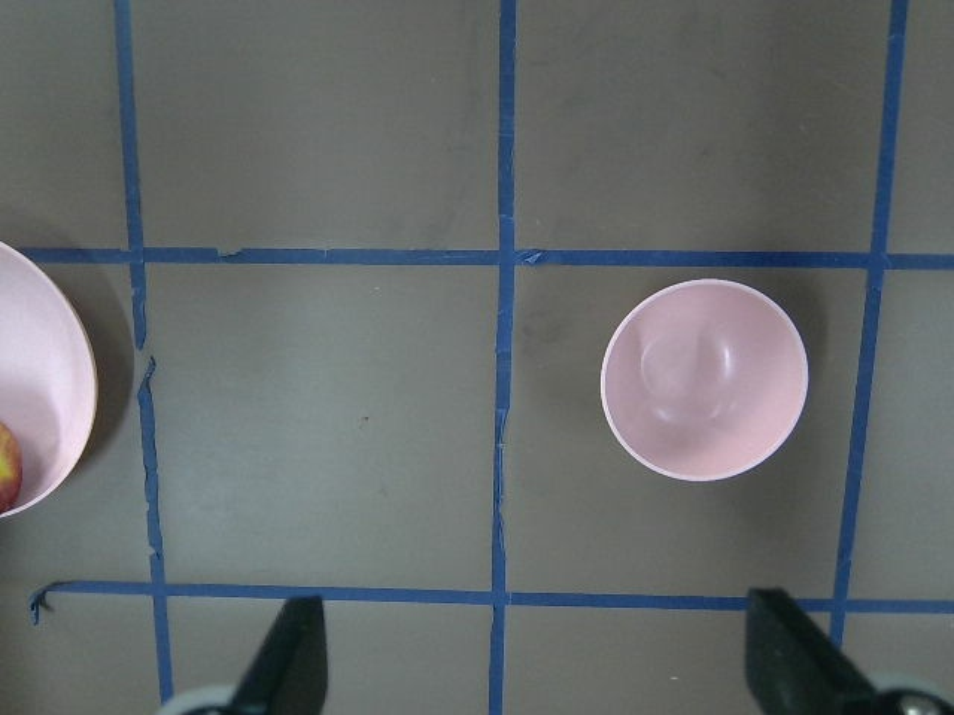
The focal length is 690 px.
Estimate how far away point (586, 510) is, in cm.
47.9
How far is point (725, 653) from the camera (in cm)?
49.3
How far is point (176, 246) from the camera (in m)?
0.455
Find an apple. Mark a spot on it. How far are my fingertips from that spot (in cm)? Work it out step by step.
Where the fingertips would meet: pixel (532, 611), depth: about 16.0 cm
Apple: pixel (11, 462), depth: about 46.8 cm
Ahead = object depth - fingertip depth = 46.8 - 16.0 = 30.8 cm
Right of the fingertips: about -33.5 cm
Down from the fingertips: about 1.5 cm
Distance = sqrt(ahead^2 + right^2 + down^2) = sqrt(30.8^2 + (-33.5)^2 + 1.5^2) = 45.5 cm
